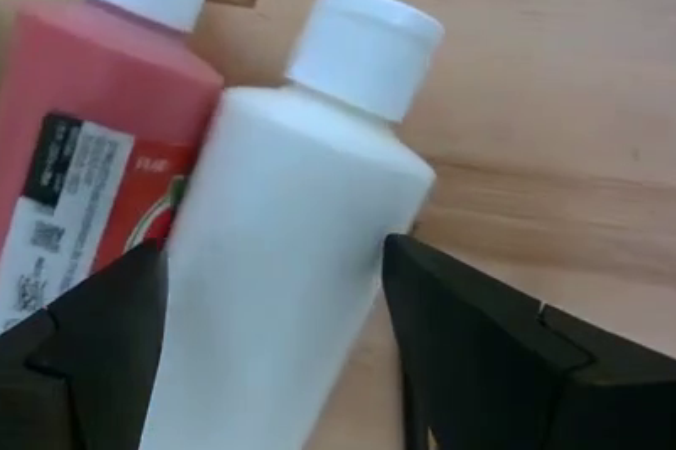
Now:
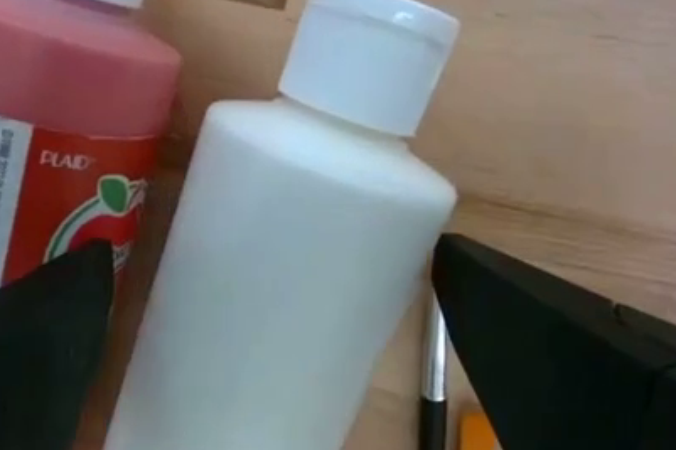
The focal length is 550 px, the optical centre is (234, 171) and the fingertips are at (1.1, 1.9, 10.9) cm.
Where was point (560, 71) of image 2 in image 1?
[497, 45]
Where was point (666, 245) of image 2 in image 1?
[603, 191]
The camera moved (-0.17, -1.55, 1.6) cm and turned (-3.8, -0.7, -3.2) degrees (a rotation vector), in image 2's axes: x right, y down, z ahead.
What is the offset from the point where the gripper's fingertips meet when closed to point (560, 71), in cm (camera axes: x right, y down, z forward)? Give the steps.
Same point in image 1: (497, 45)
Lens distortion: small
Corrected for the turn = (497, 45) rotated by (3.8, 0.7, 3.2) degrees = (518, 21)
Parallax in y = 21 - 71 = -50 px
Pixels from centre = 21 - 171 = -150 px
Depth = (focal length * move down - pixels from centre * move ahead) / parallax = (550 * (-1.55) - (-150) * 1.6) / (-50) = (-852.5 - (-240)) / (-50) = -612.5 / (-50) = 12.2 cm
Right of the camera = (x - centre x) * depth / focal length = (560 - 234) * 12.2 / 550 = 7.2 cm
Down from the camera = (y - centre y) * depth / focal length = (71 - 171) * 12.2 / 550 = -2.2 cm
Offset = (right, down, depth) - fingertips = (7.2, -2.2, 12.2) - (1.1, 1.9, 10.9) = (6.1, -4.1, 1.3) cm
Between the fingers? no
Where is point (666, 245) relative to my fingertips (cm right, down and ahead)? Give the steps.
Same point in image 1: (603, 191)
Lens distortion: small
Corrected for the turn = (603, 191) rotated by (3.8, 0.7, 3.2) degrees = (612, 175)
Parallax in y = 175 - 245 = -70 px
Pixels from centre = 175 - 171 = 4 px
Depth = (focal length * move down - pixels from centre * move ahead) / parallax = (550 * (-1.55) - 4 * 1.6) / (-70) = (-852.5 - 6.4) / (-70) = -858.9 / (-70) = 12.3 cm
Right of the camera = (x - centre x) * depth / focal length = (666 - 234) * 12.3 / 550 = 9.7 cm
Down from the camera = (y - centre y) * depth / focal length = (245 - 171) * 12.3 / 550 = 1.7 cm
Offset = (right, down, depth) - fingertips = (9.7, 1.7, 12.3) - (1.1, 1.9, 10.9) = (8.6, -0.2, 1.4) cm
Between the fingers? no
